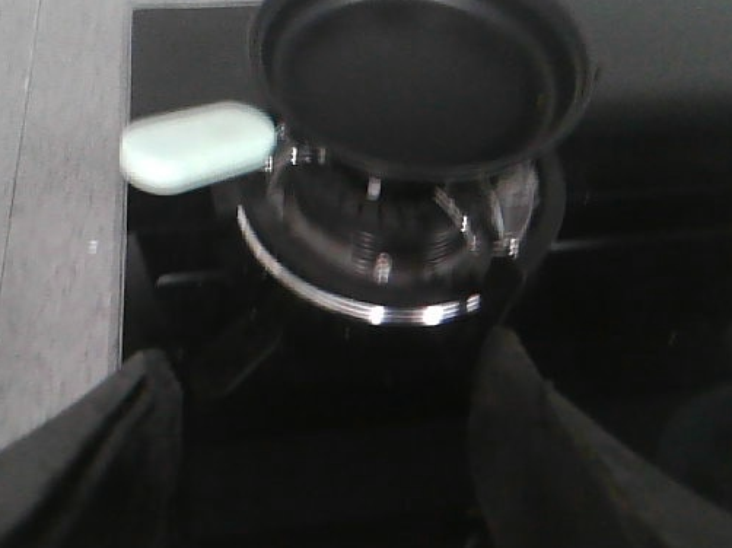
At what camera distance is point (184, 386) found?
0.333m

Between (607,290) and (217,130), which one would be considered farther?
(607,290)

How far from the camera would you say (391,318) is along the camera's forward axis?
35.3 cm

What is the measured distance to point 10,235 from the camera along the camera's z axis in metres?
0.371

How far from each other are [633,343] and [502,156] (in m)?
0.118

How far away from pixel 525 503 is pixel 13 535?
66mm

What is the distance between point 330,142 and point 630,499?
0.257 metres

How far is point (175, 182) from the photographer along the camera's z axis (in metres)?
0.254

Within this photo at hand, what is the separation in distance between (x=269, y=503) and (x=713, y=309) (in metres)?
0.244

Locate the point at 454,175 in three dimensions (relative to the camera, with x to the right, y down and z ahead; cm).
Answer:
(3.9, -4.4, 31.9)

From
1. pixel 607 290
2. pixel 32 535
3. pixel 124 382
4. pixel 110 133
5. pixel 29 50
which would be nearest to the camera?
pixel 32 535

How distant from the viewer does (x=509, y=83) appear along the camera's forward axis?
360 mm

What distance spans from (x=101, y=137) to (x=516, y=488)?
36.8cm

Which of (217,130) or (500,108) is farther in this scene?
(500,108)

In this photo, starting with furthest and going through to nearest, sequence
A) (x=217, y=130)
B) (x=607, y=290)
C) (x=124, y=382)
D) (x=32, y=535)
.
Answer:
(x=607, y=290) > (x=217, y=130) > (x=124, y=382) > (x=32, y=535)

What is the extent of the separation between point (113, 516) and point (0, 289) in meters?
0.305

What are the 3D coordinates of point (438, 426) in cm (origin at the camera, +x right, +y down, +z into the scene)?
(3.3, 7.0, 33.3)

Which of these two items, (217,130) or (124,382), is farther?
(217,130)

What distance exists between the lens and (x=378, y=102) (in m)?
0.344

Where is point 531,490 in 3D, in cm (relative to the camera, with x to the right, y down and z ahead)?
(2.3, 3.0, 10.1)

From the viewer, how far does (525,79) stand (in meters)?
0.360

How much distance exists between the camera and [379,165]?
0.312 m

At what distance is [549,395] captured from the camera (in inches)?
4.00
